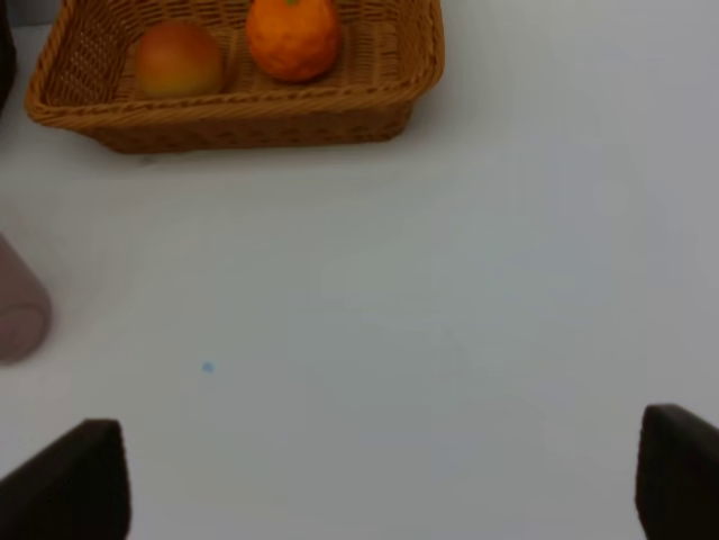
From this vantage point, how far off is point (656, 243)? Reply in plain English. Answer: The distance from the camera to point (656, 243) is 44.4 centimeters.
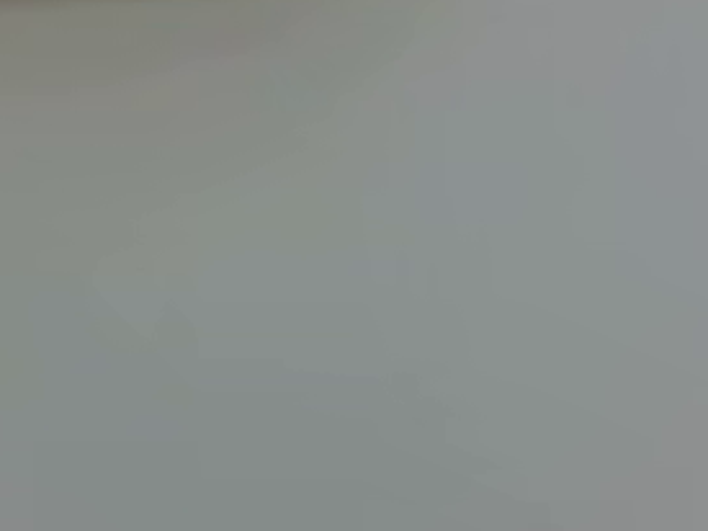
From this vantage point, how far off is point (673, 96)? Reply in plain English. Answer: The distance from the camera to point (673, 96) is 47.7 centimeters.
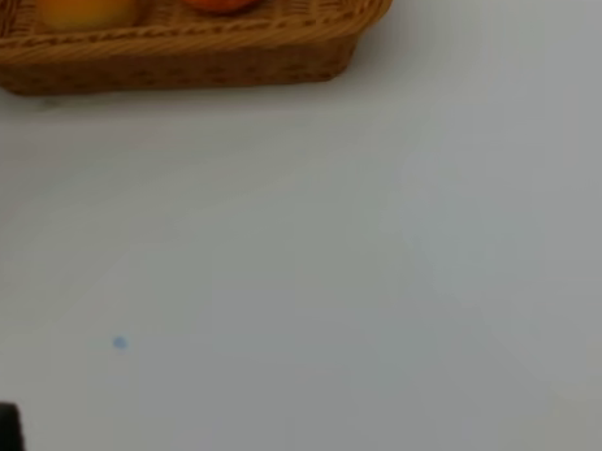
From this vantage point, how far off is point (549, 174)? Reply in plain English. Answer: The distance from the camera to point (549, 174) is 46.1 centimeters.
